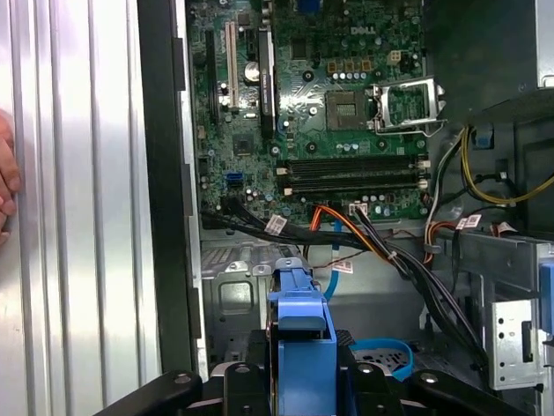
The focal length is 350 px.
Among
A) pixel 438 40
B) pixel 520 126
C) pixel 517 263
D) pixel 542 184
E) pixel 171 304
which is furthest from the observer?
pixel 520 126

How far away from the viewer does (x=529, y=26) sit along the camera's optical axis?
9.56 inches

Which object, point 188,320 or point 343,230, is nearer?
point 188,320

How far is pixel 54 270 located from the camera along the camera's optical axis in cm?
37.6

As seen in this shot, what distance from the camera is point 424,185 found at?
0.370 m

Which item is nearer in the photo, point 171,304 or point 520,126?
point 171,304

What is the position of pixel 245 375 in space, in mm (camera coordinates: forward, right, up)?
(105, -10, -51)

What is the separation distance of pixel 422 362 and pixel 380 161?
21.7cm

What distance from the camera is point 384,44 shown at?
37.4 centimetres

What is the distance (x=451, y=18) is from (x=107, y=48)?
35.7 centimetres

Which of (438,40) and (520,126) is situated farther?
(520,126)

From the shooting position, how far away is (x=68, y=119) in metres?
0.377

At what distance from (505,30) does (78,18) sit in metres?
0.414

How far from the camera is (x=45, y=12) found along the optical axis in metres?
0.377

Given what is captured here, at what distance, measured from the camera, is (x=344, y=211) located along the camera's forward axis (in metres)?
0.360

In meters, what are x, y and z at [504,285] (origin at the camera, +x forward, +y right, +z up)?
(0.269, 0.177, -0.060)

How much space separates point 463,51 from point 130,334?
440mm

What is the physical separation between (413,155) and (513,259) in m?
0.151

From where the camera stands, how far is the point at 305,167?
1.205 ft

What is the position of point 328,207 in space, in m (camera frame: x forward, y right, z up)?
(0.341, 0.051, 0.000)

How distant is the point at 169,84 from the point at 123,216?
0.216 m

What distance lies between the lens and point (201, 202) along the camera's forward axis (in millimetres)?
363

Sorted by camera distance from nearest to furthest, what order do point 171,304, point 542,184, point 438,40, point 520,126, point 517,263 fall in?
1. point 171,304
2. point 517,263
3. point 542,184
4. point 438,40
5. point 520,126
